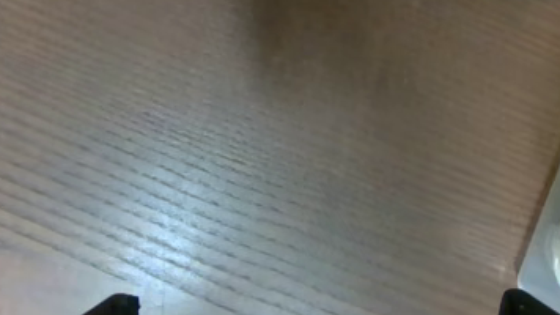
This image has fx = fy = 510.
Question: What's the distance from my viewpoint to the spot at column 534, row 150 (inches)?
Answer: around 9.0 in

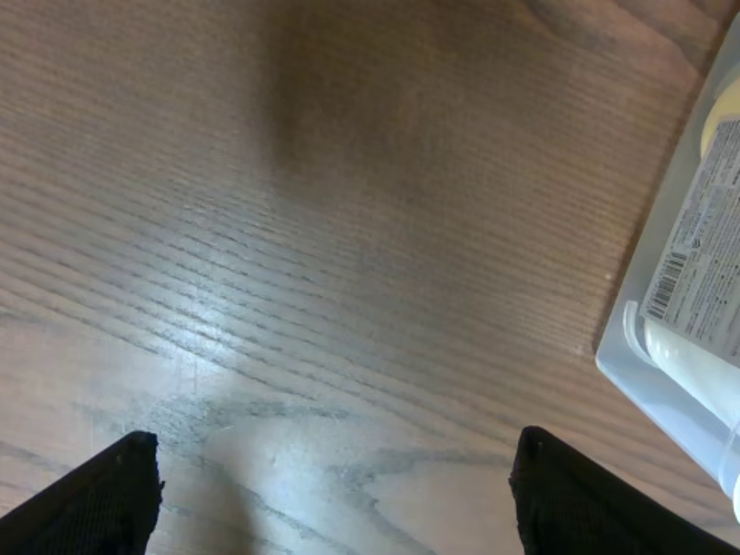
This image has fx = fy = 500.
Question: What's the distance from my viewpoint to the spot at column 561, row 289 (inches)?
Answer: around 9.3 in

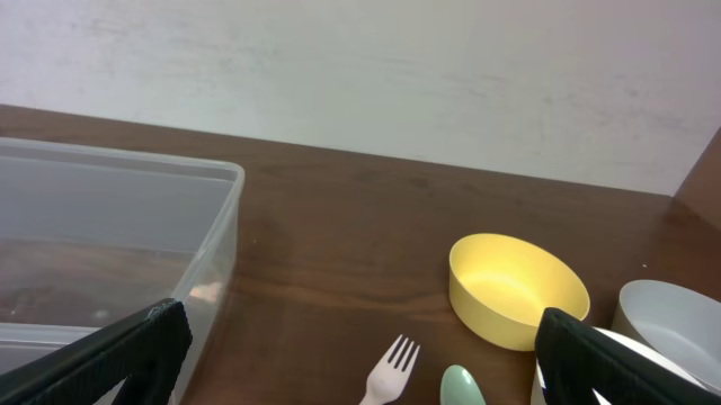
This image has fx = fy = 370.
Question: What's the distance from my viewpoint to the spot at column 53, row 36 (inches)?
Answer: around 21.0 in

